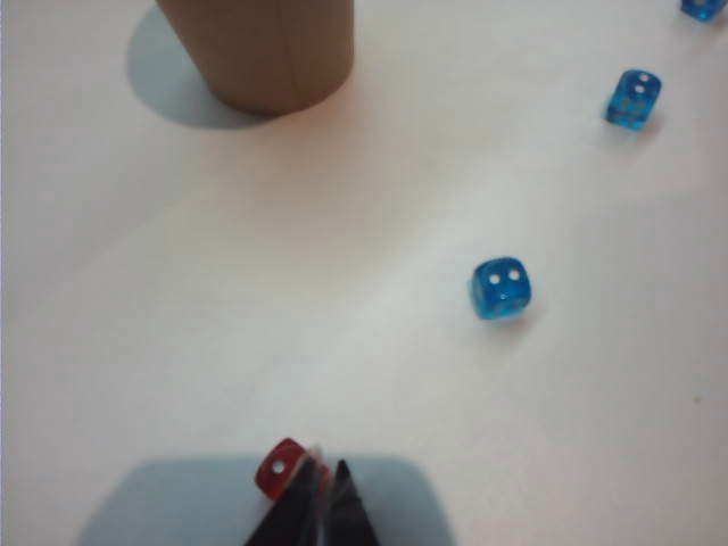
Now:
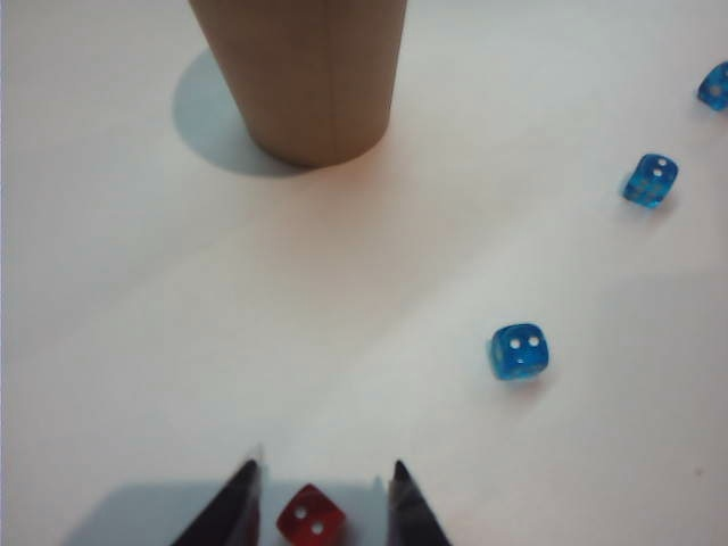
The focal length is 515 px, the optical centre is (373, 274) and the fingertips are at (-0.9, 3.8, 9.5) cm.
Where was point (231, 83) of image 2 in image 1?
[182, 37]
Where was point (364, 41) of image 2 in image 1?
out of view
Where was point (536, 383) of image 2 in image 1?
[520, 320]
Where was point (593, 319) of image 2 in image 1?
[577, 249]
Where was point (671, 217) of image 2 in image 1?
[657, 138]
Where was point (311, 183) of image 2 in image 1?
[274, 132]
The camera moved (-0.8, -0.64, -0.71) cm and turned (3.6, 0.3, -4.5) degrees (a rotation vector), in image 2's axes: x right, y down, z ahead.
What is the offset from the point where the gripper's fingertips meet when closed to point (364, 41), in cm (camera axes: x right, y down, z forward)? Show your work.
Match in image 1: out of view, so can't triangulate
Estimated depth ≈ 13.4 cm
Right of the camera = (x - centre x) * depth / focal length = (364 - 373) * 13.4 / 515 = -0.2 cm
Down from the camera = (y - centre y) * depth / focal length = (41 - 274) * 13.4 / 515 = -6.1 cm
From the fingertips = (right, down, depth) - fingertips = (-0.2, -6.1, 13.4) - (-0.9, 3.8, 9.5) = (0.7, -9.9, 3.9) cm
Between the fingers? no
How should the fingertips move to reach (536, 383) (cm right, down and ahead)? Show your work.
Match in image 1: (520, 320)
Lens distortion: small
Without the rotation = (520, 320) rotated by (-3.6, -0.3, 4.5) degrees = (513, 364)
Shift in x = 513 - 536 = -23 px
Pixels from centre = 513 - 373 = 140 px
Depth = (focal length * move right - pixels from centre * move ahead) / shift = (515 * (-0.8) - 140 * (-0.71)) / (-23) = (-412 - (-99.4)) / (-23) = -312.6 / (-23) = 13.6 cm
Right of the camera = (x - centre x) * depth / focal length = (536 - 373) * 13.6 / 515 = 4.3 cm
Down from the camera = (y - centre y) * depth / focal length = (383 - 274) * 13.6 / 515 = 2.9 cm
From the fingertips = (right, down, depth) - fingertips = (4.3, 2.9, 13.6) - (-0.9, 3.8, 9.5) = (5.2, -0.9, 4.1) cm
Between the fingers? no
